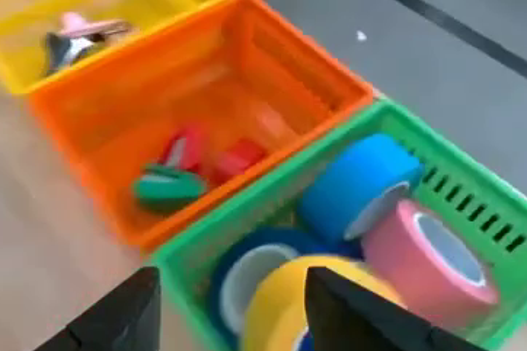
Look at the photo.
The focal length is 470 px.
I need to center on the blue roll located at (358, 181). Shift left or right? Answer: right
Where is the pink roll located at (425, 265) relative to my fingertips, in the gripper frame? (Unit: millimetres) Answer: 85 mm to the right, 38 mm down, 80 mm forward
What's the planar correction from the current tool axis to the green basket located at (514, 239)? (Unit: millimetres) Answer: 131 mm to the right, 33 mm down
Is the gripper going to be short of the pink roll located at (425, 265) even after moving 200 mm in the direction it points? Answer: nope
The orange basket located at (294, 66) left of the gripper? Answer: nope
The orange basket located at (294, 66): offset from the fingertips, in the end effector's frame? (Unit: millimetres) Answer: 47 mm to the right, 34 mm up, 194 mm forward
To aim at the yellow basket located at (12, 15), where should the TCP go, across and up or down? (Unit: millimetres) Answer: 140 mm to the left, 64 mm up
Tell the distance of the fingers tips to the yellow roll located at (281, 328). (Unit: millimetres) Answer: 60 mm
